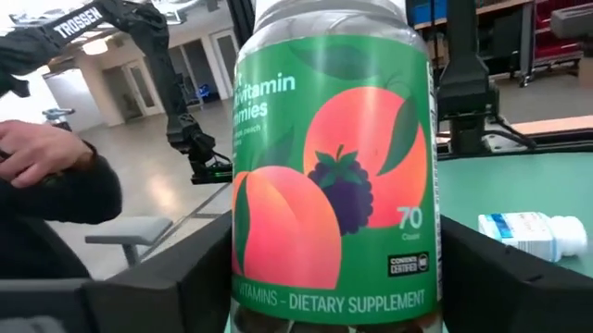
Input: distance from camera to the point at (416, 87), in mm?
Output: 76 millimeters
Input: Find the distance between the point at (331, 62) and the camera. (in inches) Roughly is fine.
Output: 3 inches
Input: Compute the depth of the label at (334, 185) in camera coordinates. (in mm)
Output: 69 millimeters
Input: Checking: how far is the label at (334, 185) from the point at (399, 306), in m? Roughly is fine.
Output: 0.03 meters
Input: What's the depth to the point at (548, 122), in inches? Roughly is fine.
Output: 22 inches
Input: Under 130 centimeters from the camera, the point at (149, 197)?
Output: No
